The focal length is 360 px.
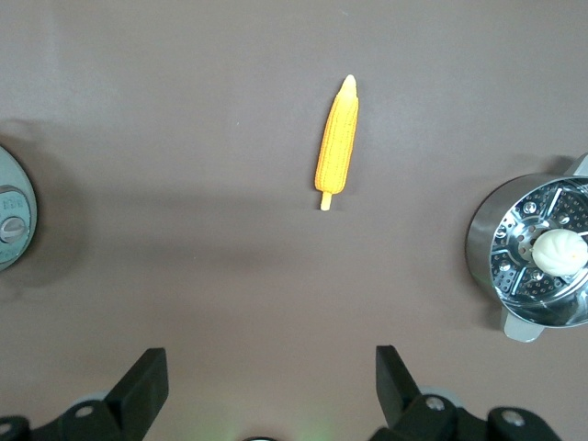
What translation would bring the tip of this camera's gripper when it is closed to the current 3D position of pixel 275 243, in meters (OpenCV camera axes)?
(-0.025, -0.022, 0.443)

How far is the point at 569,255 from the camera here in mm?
543

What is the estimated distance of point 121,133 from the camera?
573 mm

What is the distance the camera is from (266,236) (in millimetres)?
604

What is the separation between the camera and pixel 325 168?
0.545 m

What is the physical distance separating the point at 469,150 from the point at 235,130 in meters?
0.379

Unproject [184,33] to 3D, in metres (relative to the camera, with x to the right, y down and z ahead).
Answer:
(-0.172, -0.289, 0.541)

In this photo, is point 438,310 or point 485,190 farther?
point 438,310

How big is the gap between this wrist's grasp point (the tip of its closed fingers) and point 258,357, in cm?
52.4

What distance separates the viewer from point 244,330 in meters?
0.638

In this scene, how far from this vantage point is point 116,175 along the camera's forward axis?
587 millimetres

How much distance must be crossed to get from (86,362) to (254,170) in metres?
0.480

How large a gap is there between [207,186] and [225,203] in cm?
4.0

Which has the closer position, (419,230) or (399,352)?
(419,230)

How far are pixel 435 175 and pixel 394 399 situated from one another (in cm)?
51.7

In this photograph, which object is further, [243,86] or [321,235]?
[321,235]

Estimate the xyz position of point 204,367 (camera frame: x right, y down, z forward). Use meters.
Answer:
(-0.170, 0.268, 0.655)

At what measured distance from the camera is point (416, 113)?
1.843ft

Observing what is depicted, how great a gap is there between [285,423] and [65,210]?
0.555m

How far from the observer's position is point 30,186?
568 millimetres

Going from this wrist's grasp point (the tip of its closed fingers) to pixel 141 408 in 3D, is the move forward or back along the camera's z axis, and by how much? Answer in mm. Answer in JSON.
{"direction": "back", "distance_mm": 40}

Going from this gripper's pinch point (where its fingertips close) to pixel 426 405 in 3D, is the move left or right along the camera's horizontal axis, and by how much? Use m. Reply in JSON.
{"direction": "right", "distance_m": 0.049}

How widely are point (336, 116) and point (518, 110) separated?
0.293m

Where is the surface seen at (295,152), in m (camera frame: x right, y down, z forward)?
(-0.001, -0.112, 0.577)

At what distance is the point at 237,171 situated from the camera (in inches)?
22.98
